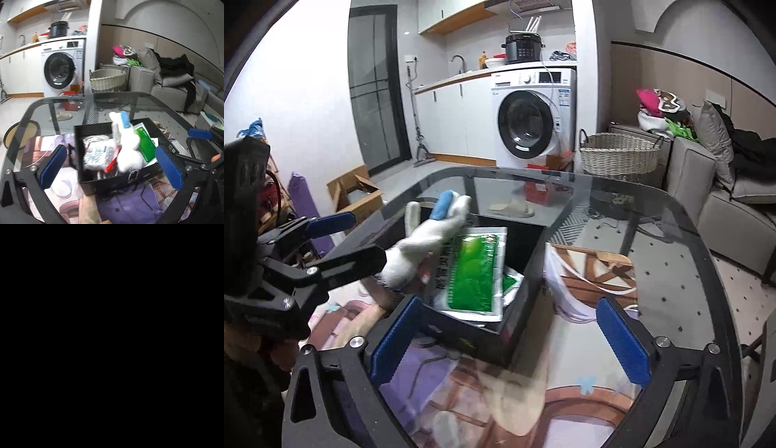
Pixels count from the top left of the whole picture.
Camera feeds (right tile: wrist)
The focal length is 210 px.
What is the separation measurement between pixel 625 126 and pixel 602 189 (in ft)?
3.486

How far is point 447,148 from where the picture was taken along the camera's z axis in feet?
6.532

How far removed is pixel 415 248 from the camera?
0.155 meters

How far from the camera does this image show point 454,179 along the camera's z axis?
23.29 inches

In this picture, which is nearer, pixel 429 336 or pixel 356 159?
pixel 429 336

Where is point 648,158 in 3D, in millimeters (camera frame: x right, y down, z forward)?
(722, -416, 870)

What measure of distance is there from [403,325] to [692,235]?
45.2 centimetres

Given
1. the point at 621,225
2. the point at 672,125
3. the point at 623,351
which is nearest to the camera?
the point at 623,351

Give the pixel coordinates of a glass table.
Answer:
(672, 248)

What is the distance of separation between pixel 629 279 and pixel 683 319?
0.093 m

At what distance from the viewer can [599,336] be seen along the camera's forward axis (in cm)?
17.9

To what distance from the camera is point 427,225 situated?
0.172m

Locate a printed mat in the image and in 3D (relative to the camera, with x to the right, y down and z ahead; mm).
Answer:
[500,396], at (-8, 132, 141)

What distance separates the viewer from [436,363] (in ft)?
0.544

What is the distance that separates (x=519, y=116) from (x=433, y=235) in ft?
4.675

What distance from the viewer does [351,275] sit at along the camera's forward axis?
3.67 inches

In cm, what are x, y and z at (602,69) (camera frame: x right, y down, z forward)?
(56.7, -104.8, 90.0)

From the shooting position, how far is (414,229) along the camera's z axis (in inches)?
6.94

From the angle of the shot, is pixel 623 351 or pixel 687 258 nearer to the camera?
pixel 623 351
